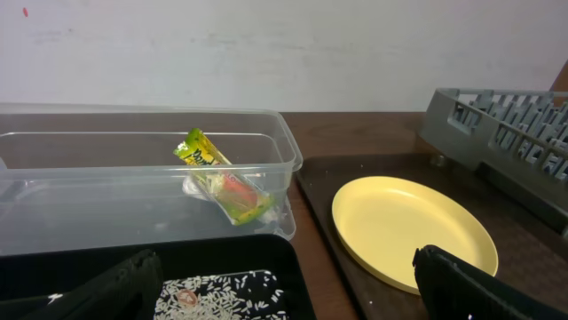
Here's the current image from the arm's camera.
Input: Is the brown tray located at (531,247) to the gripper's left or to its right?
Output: Right.
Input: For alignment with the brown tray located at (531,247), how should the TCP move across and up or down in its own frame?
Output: Right by 30.2 centimeters, down by 17.9 centimeters.
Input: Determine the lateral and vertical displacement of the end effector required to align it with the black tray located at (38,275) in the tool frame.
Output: Left by 19.7 centimeters, down by 11.0 centimeters.
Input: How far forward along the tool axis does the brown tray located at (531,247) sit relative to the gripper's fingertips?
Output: About 19.9 centimeters.
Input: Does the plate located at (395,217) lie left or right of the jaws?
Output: Right.
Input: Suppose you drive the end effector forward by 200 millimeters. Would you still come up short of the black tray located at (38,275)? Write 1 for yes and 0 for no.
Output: 0
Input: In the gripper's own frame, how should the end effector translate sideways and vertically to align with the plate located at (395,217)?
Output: Right by 14.0 centimeters, down by 15.5 centimeters.
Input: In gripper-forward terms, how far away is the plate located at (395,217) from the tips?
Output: About 22.8 centimeters.
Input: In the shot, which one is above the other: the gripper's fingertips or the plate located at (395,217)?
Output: The plate located at (395,217).
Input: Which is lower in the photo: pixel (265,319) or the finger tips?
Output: Pixel (265,319).
